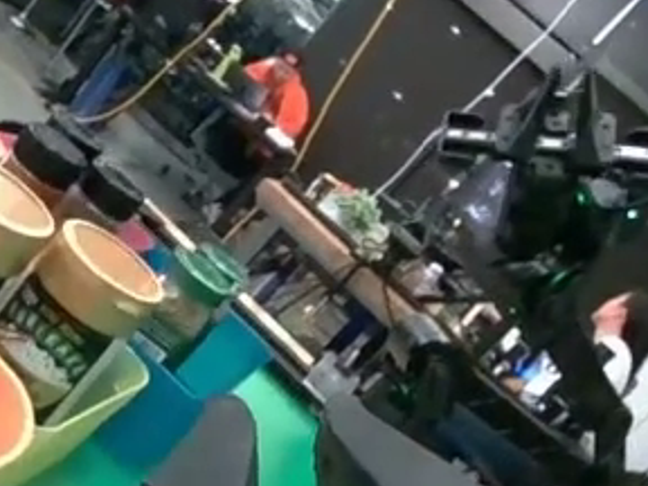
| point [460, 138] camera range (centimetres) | 65.5 |
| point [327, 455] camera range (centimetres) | 9.2 |
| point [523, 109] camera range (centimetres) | 64.0 |
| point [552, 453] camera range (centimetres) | 75.1 |
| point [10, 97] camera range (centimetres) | 352.8 |
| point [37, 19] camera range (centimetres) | 417.8 |
